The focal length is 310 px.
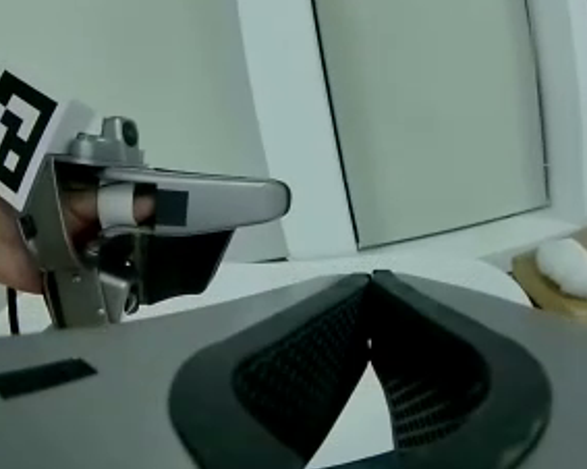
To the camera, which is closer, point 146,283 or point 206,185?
point 206,185

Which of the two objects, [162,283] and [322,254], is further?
[322,254]

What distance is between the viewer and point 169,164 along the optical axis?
1.127 meters

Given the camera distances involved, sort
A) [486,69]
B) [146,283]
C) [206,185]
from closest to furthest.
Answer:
[206,185] < [146,283] < [486,69]

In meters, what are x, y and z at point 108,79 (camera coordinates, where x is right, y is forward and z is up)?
(-0.706, 1.023, 0.500)

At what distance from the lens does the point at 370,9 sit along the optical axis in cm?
79.8

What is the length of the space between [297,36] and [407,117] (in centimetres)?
45.6

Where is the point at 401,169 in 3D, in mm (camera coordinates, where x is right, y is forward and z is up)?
(366, 1020, 211)

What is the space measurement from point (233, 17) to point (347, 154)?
23.72 inches

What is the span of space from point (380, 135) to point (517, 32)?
63.7 centimetres

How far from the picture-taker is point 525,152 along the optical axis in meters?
0.925

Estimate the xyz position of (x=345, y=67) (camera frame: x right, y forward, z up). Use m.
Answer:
(0.152, 0.899, 0.529)

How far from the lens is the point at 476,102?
0.876 meters

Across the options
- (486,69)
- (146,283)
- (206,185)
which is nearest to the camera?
(206,185)

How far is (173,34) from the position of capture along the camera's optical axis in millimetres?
921

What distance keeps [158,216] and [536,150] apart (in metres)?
1.245

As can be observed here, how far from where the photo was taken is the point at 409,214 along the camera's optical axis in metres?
1.089

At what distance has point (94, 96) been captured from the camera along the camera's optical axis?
105.8cm

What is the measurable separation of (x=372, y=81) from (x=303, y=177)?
388 mm

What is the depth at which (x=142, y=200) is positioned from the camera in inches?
6.35

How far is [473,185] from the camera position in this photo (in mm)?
1008

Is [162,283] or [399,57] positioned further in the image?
[399,57]

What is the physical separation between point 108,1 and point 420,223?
141.0 centimetres
